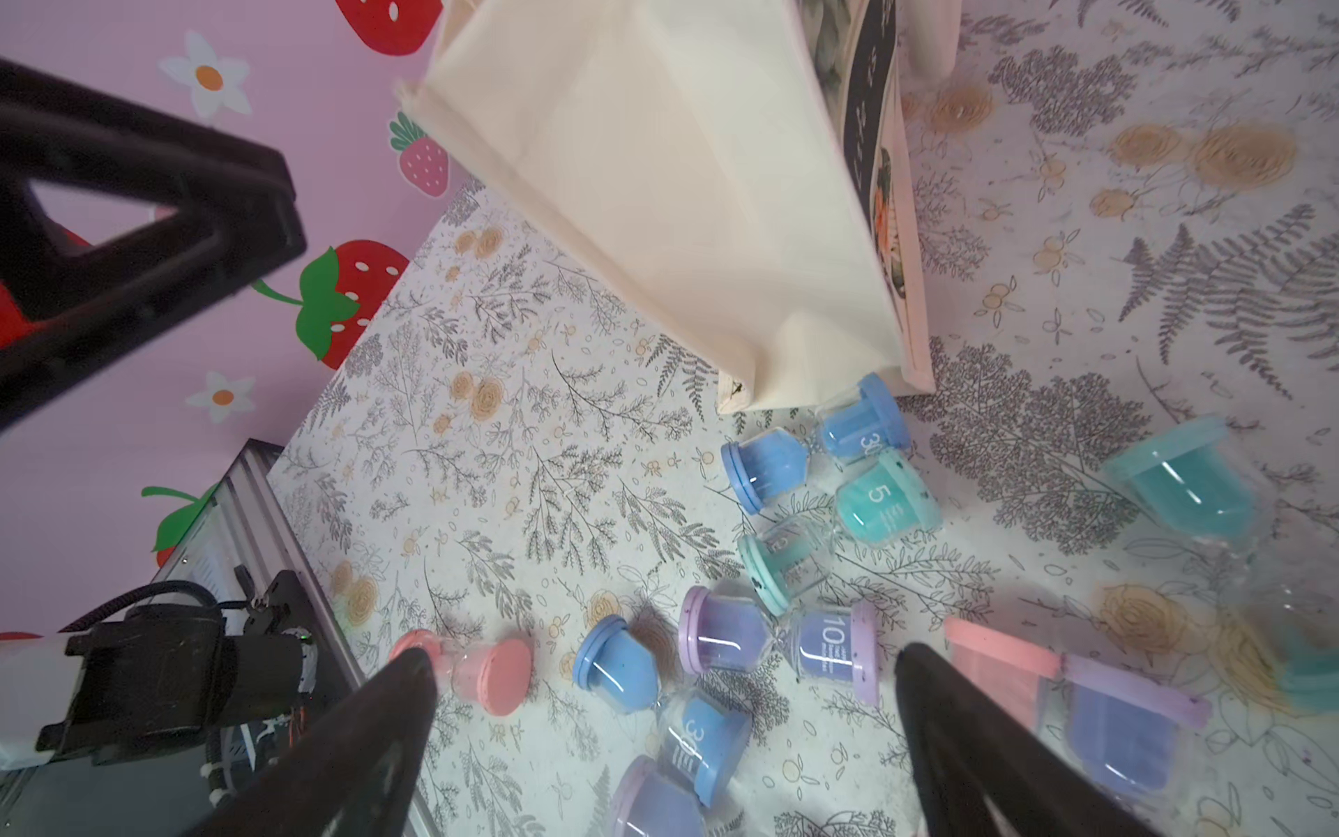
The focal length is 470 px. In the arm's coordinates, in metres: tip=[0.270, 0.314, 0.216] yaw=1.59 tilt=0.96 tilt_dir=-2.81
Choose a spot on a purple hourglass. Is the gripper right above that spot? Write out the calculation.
Purple hourglass: pixel (783, 640)
Where the gripper would land: (799, 658)
Offset right in the picture ~ -0.010 m
Offset up in the picture ~ 0.008 m
Picture right, in the arm's axes = (cos(yaw), sin(yaw)) = (cos(1.59), sin(1.59)) = (-0.019, 1.000)
Picture up, in the arm's axes = (-sin(yaw), cos(yaw)) = (-1.000, -0.019)
Move = offset right * picture right + offset up * picture up = -0.010 * (-0.019, 1.000) + 0.008 * (-1.000, -0.019) = (-0.008, -0.010) m
Goal = tip + move = (0.270, 0.314) + (-0.008, -0.010) = (0.262, 0.304) m
Length of the move = sqrt((-0.008)**2 + (-0.010)**2) = 0.013 m
Lined up (within 0.02 m)? 0.013 < 0.02, so yes
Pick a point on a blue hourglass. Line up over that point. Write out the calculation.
Blue hourglass: pixel (812, 450)
Where the gripper would land: (799, 658)
Offset right in the picture ~ 0.018 m
Offset up in the picture ~ 0.106 m
Picture right, in the arm's axes = (cos(yaw), sin(yaw)) = (cos(1.59), sin(1.59)) = (-0.019, 1.000)
Picture up, in the arm's axes = (-sin(yaw), cos(yaw)) = (-1.000, -0.019)
Move = offset right * picture right + offset up * picture up = 0.018 * (-0.019, 1.000) + 0.106 * (-1.000, -0.019) = (-0.106, 0.016) m
Goal = tip + move = (0.270, 0.314) + (-0.106, 0.016) = (0.164, 0.330) m
Length of the move = sqrt((-0.106)**2 + 0.016**2) = 0.107 m
Lined up to begin with (within 0.02 m)? 0.107 >= 0.02, so no
